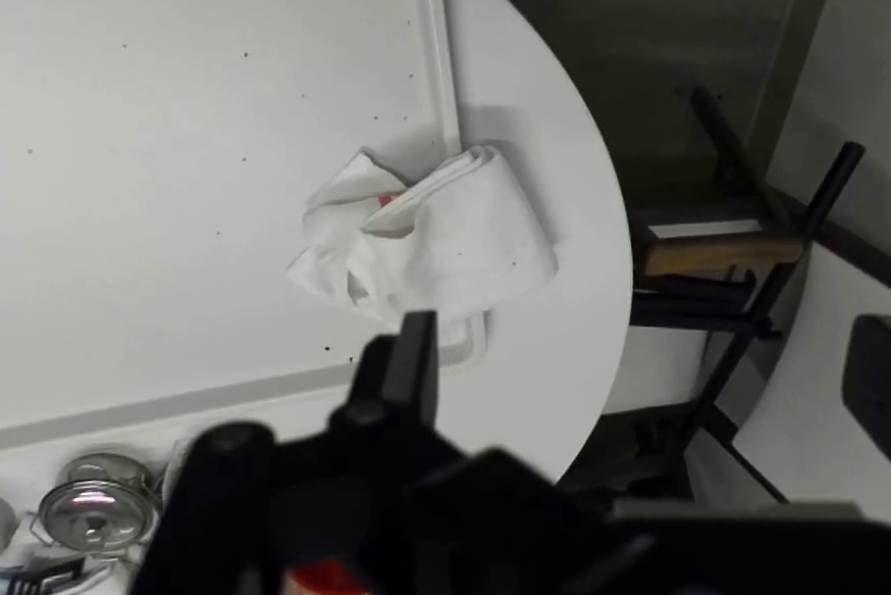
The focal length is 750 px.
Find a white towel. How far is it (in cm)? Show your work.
Location: (436, 246)
Edges: (358, 154), (461, 323)
Apparent size = sqrt((461 - 358)^2 + (323 - 154)^2) = 198 px
Physical size: about 17.0 cm
Depth = focal length * physical size / apparent size = 750 * 17.0 / 198 = 64.4 cm
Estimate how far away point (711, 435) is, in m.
1.366
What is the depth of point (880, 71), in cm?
123.6
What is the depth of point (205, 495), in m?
0.095
